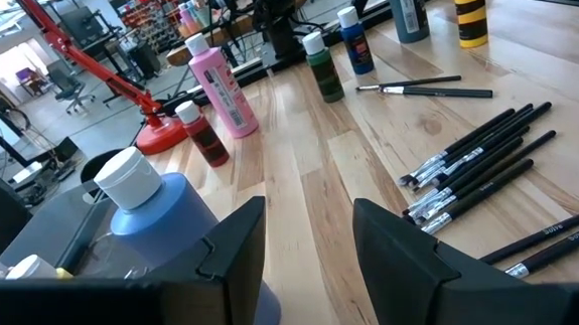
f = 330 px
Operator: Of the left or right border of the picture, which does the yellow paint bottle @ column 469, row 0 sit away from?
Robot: left
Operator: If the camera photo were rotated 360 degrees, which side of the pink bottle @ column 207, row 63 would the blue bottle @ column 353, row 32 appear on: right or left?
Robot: right
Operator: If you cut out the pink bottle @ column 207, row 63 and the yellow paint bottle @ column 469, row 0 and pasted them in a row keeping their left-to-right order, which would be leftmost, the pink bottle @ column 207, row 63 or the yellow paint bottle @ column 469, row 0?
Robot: the pink bottle
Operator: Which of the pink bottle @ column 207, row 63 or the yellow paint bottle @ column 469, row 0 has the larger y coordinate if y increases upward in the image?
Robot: the yellow paint bottle
